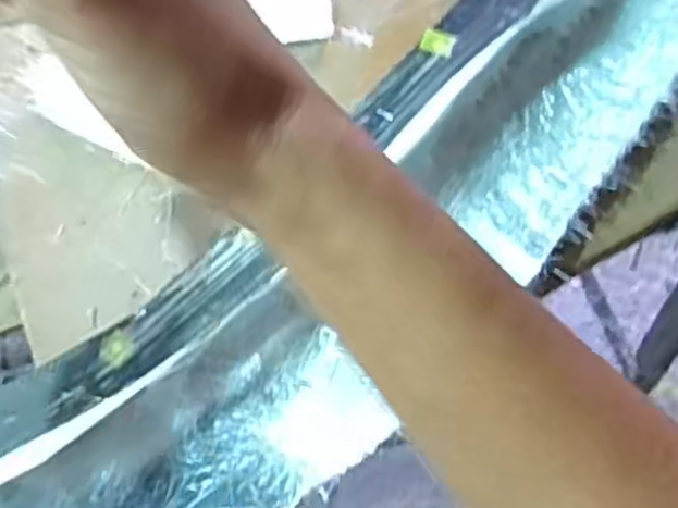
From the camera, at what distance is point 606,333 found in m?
1.22

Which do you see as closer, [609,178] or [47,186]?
[609,178]

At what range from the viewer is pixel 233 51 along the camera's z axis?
18.9 centimetres

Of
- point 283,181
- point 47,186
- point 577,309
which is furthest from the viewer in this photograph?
point 577,309

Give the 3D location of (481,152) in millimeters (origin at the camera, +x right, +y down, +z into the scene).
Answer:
(107, -75, 631)

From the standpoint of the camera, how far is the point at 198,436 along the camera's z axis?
0.60m

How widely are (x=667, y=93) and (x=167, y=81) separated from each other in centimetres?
53.5

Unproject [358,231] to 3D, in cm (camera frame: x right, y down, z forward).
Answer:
(0.5, -0.6, 20.8)

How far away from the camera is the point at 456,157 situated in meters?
0.62

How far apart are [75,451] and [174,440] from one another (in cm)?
6.4

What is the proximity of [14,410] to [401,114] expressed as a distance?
348 millimetres

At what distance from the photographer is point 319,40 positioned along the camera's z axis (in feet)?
2.41

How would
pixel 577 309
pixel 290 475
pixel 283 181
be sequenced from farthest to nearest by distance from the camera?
pixel 577 309
pixel 290 475
pixel 283 181

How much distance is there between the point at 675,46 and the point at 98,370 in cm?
48.9

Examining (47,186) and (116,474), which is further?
(47,186)

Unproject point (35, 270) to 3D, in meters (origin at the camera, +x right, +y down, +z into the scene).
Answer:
(-0.243, 0.013, 0.710)

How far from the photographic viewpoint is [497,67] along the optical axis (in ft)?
2.04

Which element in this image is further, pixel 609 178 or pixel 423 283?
pixel 609 178

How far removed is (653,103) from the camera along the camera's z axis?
62.7 cm

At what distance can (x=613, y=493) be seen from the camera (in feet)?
0.74

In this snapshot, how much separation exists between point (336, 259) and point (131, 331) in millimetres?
442

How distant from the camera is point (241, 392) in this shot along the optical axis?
1.962ft
